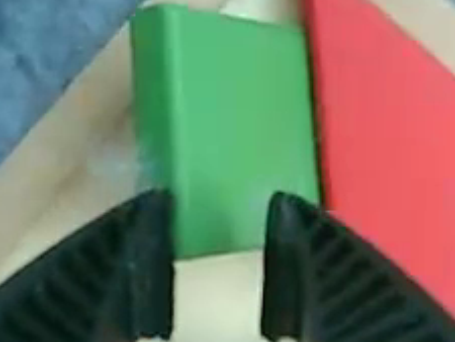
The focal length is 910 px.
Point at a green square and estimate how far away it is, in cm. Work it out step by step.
Pixel: (223, 83)
Edge pixels: (215, 13), (234, 249)
Size in pixels = sqrt((234 - 215)^2 + (249 - 13)^2) = 237 px
Physical size: about 3.3 cm
Depth = focal length * physical size / size in pixels = 910 * 3.3 / 237 = 12.7 cm
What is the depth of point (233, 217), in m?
0.127
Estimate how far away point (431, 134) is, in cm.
14.9
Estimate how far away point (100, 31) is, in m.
0.158
